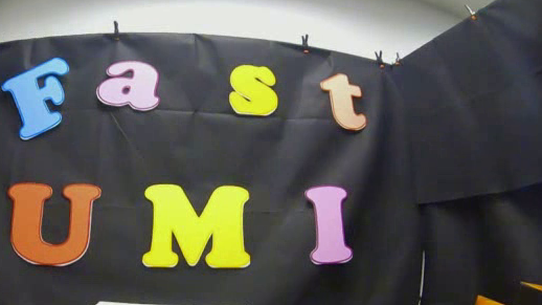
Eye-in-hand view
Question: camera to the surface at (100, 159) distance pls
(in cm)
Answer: Its depth is about 97.5 centimetres.

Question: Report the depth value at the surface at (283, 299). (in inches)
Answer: Somewhere near 38.3 inches.

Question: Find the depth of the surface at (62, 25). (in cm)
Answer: The surface at (62, 25) sits about 130.2 centimetres away.

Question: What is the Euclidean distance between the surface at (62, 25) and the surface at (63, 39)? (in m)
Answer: About 0.307 metres, straight-line.

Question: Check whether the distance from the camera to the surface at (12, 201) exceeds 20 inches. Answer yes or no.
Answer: Yes

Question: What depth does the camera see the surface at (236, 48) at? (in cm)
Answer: Depth: 133.2 centimetres.

